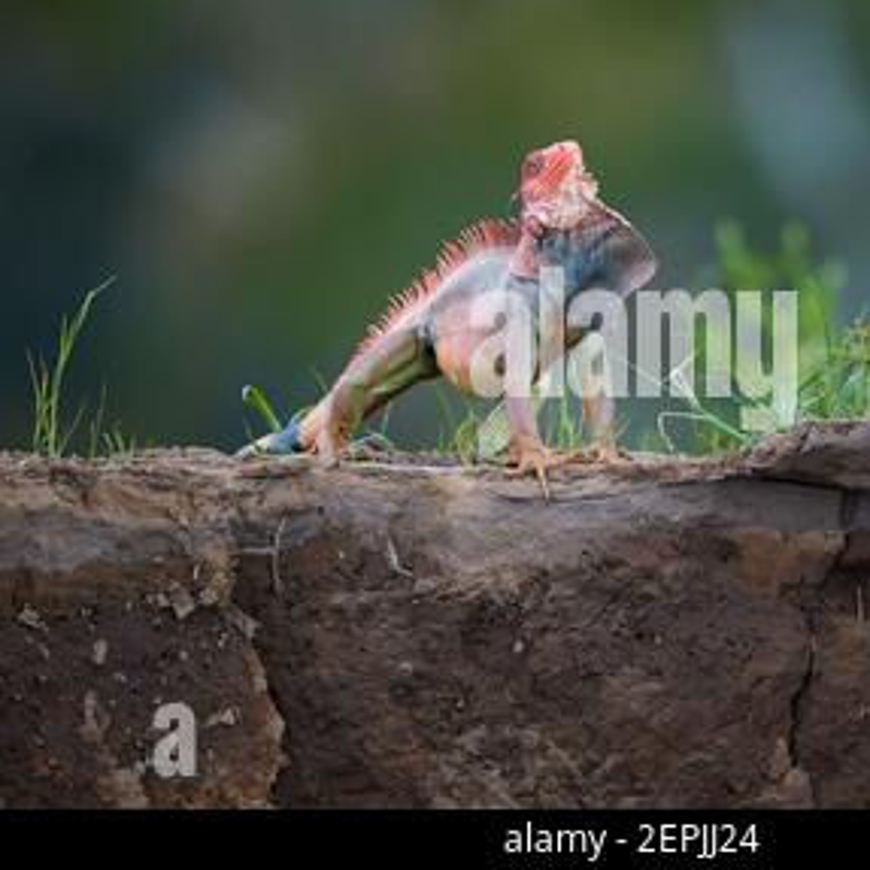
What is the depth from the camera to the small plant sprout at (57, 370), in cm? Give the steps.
Opposite edges: (91, 287), (53, 455)
Physical span across the line of sight: about 27.0 cm
Span in the image = sqrt((91 - 53)^2 + (455 - 287)^2) = 172 px
Focal length: about 3020 px
Distance = focal length * physical span / span in the image = 3020 * 27.0 / 172 = 474.1 cm
